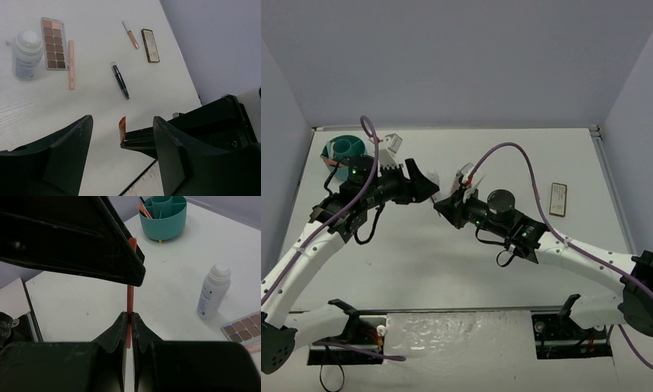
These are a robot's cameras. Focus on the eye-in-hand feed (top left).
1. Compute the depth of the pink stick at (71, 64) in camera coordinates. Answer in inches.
15.7 in, roughly.
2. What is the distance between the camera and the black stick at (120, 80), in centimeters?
Around 47.7 cm.
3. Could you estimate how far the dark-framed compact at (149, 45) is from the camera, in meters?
Estimated at 0.587 m.
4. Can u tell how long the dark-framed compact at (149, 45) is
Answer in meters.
0.129 m.
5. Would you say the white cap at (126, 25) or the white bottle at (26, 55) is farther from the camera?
The more distant is the white cap.
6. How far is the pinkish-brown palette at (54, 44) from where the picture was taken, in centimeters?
Around 38.7 cm.
